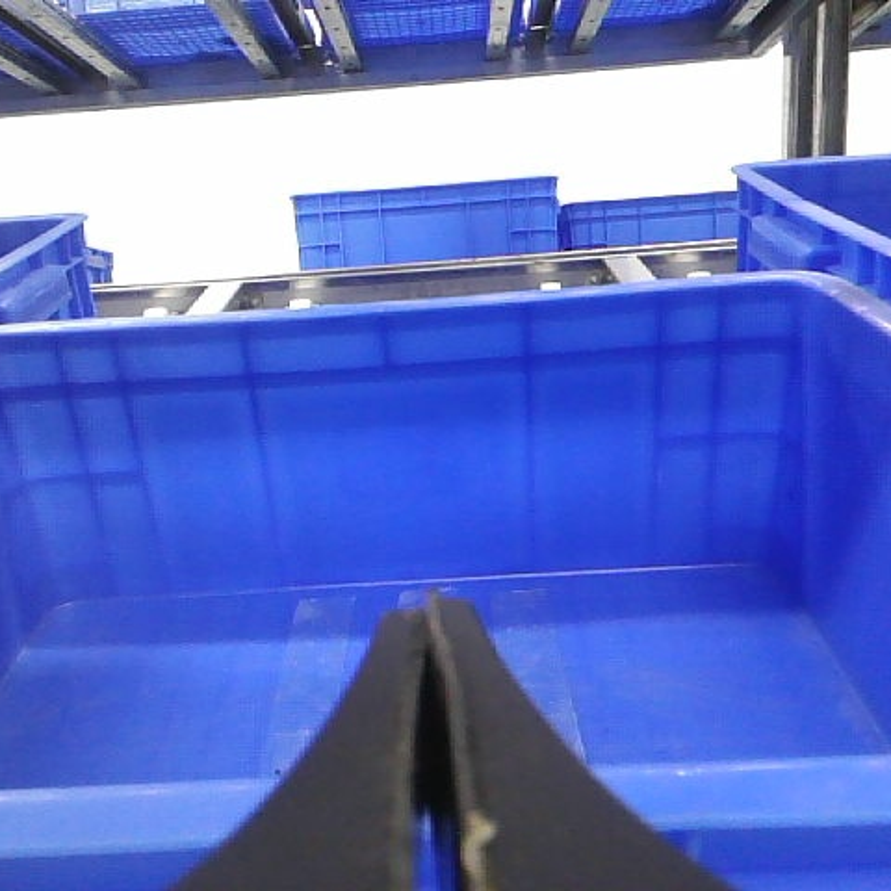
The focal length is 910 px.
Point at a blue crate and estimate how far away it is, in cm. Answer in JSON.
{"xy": [500, 218], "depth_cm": 150.5}
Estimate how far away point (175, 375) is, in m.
0.459
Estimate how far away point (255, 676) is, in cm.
44.9
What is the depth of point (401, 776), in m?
0.076
